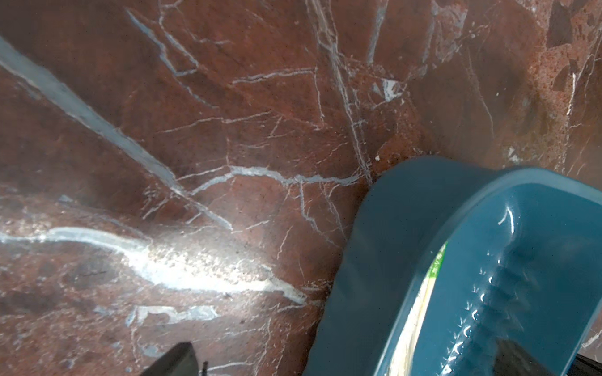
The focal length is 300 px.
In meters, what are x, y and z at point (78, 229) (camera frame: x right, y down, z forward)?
(-0.081, 0.014, 0.125)

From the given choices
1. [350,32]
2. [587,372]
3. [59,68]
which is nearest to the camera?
[59,68]

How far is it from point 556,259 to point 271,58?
21.3 centimetres

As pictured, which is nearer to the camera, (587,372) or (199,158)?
(199,158)

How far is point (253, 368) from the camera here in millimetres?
173

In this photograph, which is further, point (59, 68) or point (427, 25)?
point (427, 25)

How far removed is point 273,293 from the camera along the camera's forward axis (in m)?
0.161

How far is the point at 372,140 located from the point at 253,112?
2.37 inches

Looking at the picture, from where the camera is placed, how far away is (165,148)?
0.124m

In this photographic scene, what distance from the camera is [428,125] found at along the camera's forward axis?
0.158 meters

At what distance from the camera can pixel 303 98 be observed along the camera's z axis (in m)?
0.133

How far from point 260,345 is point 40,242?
0.346 ft

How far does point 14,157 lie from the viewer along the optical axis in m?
0.112

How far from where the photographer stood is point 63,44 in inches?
4.18

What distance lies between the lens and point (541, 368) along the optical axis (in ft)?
0.231

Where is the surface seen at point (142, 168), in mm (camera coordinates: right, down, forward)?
(-59, -7, 124)

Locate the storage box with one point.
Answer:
(381,292)

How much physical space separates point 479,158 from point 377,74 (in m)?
0.092
